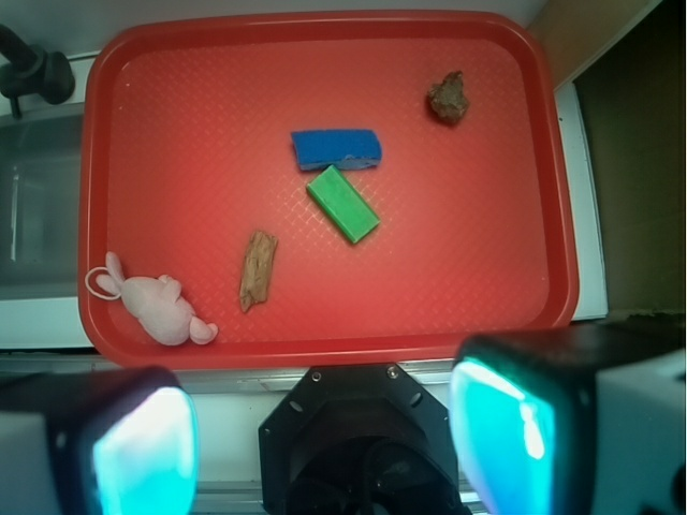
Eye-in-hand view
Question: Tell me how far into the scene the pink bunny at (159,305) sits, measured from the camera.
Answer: 25.5 centimeters

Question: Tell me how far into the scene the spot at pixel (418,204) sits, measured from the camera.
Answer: 29.8 centimeters

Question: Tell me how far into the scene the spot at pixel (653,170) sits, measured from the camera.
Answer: 25.1 centimeters

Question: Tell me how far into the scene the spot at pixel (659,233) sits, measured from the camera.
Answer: 25.2 centimeters

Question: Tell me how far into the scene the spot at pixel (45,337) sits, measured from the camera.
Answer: 28.6 centimeters

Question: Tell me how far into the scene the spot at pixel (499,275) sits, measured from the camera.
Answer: 29.5 centimeters

